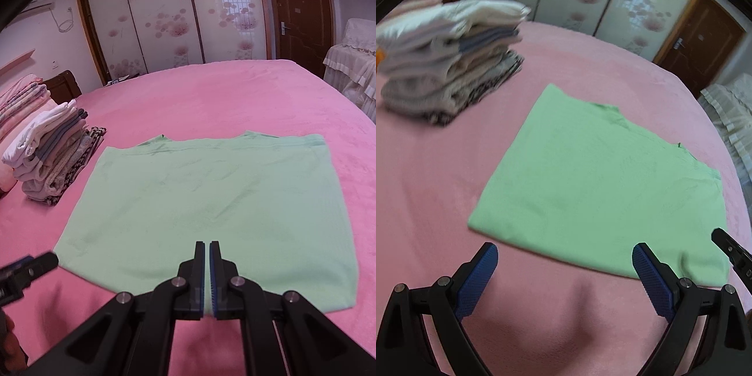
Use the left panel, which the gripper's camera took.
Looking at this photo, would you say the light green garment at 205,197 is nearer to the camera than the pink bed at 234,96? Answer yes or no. yes
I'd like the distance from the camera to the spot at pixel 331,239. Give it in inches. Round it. around 6in
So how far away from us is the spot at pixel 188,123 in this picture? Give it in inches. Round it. around 16in
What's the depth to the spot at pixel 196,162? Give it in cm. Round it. around 30cm
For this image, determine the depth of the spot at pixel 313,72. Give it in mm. around 1662mm
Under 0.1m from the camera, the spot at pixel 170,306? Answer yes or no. yes
